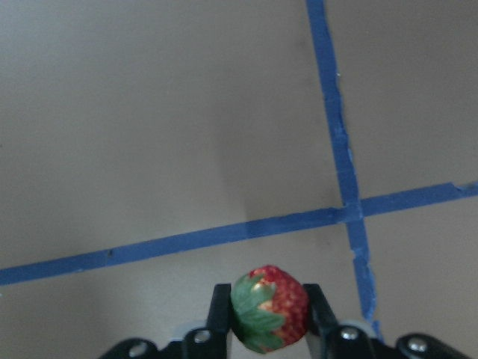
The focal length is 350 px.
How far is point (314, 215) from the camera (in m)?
0.189
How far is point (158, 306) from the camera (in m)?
0.200
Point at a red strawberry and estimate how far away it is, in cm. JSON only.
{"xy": [269, 301], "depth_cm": 12.8}
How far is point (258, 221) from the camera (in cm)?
19.2
